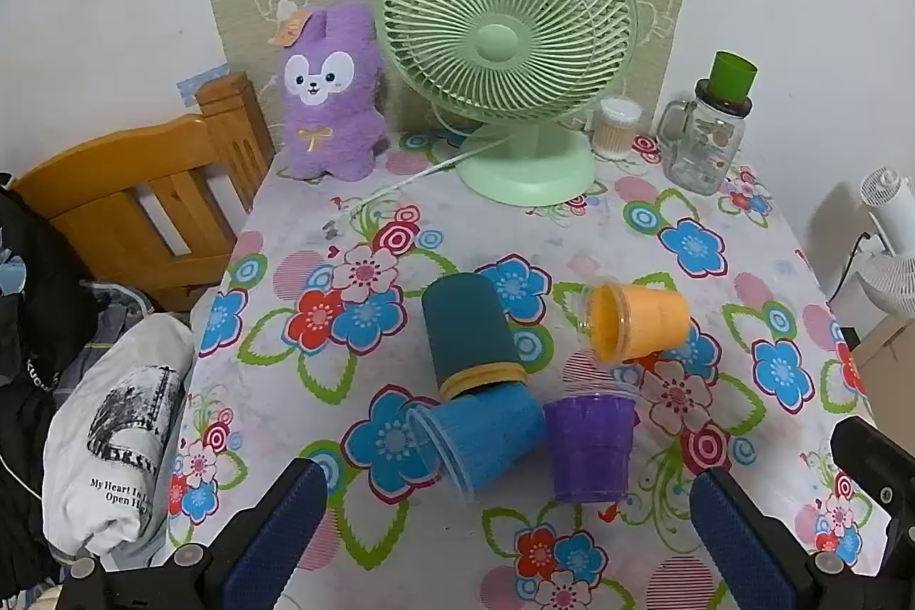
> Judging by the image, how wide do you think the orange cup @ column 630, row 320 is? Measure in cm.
5.9 cm
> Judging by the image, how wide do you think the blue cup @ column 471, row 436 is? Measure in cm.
6.0 cm
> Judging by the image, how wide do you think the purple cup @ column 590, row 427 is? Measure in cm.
5.6 cm
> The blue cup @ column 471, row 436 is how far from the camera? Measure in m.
0.275 m
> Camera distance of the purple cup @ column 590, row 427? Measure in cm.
28.3 cm
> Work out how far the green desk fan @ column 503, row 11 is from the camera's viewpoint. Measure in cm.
25.6 cm
